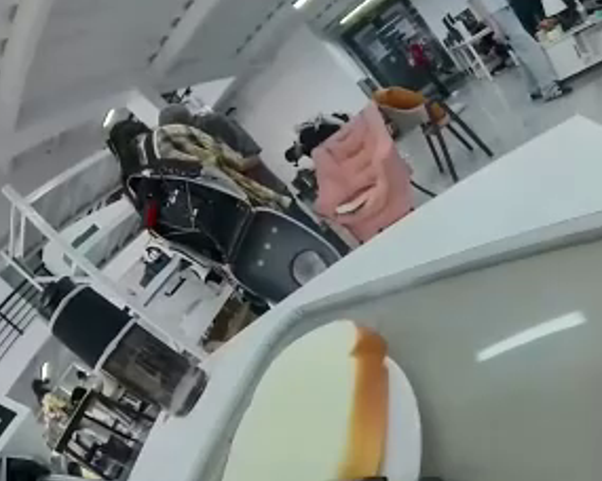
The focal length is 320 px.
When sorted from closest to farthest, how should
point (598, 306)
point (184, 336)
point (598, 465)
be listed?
point (598, 465) → point (598, 306) → point (184, 336)

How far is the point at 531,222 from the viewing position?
0.522 ft

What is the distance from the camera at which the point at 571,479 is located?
0.053 meters

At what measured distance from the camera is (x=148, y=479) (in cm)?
39.2

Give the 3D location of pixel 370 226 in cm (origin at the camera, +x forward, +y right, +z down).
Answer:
(209.2, 44.8, -9.9)

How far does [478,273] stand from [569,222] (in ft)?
0.194

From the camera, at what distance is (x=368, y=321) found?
0.720 ft

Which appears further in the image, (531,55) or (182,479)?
(531,55)

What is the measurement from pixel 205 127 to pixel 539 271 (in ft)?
5.549

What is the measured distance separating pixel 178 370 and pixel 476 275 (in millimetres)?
426

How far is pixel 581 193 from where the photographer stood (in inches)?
5.63

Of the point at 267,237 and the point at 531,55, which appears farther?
the point at 531,55

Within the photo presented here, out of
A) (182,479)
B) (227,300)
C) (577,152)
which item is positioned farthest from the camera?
(227,300)

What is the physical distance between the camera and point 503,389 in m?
0.098

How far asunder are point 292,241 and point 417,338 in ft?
3.609

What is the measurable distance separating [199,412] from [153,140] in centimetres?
119.5

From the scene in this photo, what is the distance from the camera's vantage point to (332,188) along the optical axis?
2.361 metres

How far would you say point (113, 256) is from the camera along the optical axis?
238.9cm

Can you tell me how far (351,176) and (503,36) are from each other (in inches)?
74.01

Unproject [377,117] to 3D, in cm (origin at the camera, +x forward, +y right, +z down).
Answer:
(218.2, 48.4, -86.9)

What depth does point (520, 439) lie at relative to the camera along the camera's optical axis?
77mm

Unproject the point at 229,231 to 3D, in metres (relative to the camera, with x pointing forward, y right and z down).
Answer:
(1.249, -0.267, -0.038)
